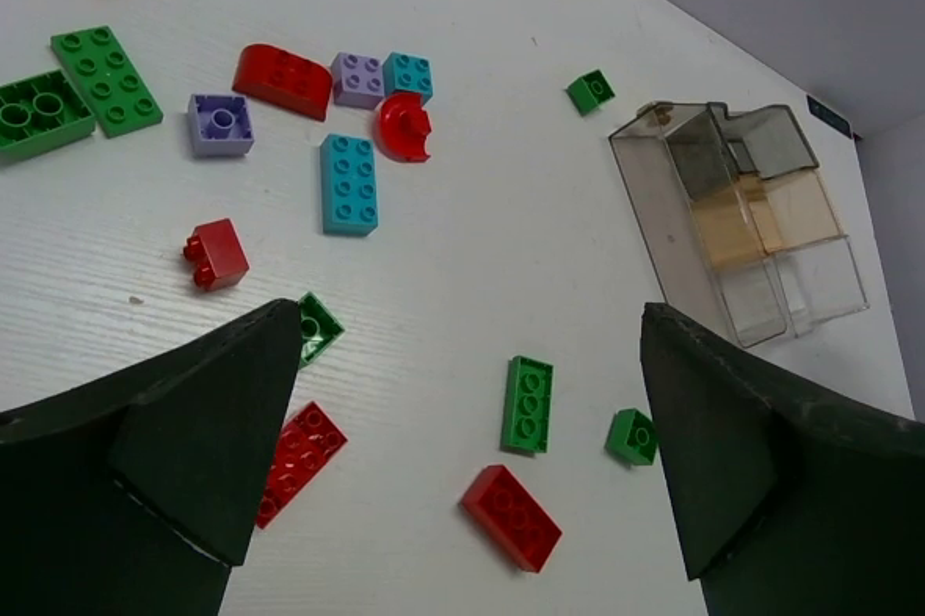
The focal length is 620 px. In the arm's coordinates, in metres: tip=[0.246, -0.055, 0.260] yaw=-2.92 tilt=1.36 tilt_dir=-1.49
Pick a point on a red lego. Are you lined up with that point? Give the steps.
Red lego: at (504, 507)
Spot straight below the gripper: (228, 433)
Offset right in the image ≈ 0.169 m
Offset up in the image ≈ -0.033 m
Image right, in the arm's axes = (cos(yaw), sin(yaw)) = (cos(-2.92), sin(-2.92)) = (-0.976, -0.220)
Image up, in the arm's axes = (-sin(yaw), cos(yaw)) = (0.220, -0.976)
Move = offset right × image right + offset up × image up = 0.169 × (-0.976, -0.220) + (-0.033) × (0.220, -0.976) = (-0.172, -0.005) m
New position = tip + move = (0.246, -0.055) + (-0.172, -0.005) = (0.074, -0.060) m
Distance to move = √((-0.172)² + (-0.005)²) = 0.172 m
Lined up (within 0.02 m)? 0.172 ≥ 0.02, so no
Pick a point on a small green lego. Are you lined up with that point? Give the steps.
Small green lego: at (632, 442)
Spot straight below the gripper: (228, 433)
Offset right in the image ≈ 0.288 m
Offset up in the image ≈ 0.016 m
Image right, in the arm's axes = (cos(yaw), sin(yaw)) = (cos(-2.92), sin(-2.92)) = (-0.976, -0.220)
Image up, in the arm's axes = (-sin(yaw), cos(yaw)) = (0.220, -0.976)
Move = offset right × image right + offset up × image up = 0.288 × (-0.976, -0.220) + 0.016 × (0.220, -0.976) = (-0.278, -0.079) m
New position = tip + move = (0.246, -0.055) + (-0.278, -0.079) = (-0.032, -0.134) m
Distance to move = √((-0.278)² + (-0.079)²) = 0.289 m
Lined up (within 0.02 m)? 0.289 ≥ 0.02, so no
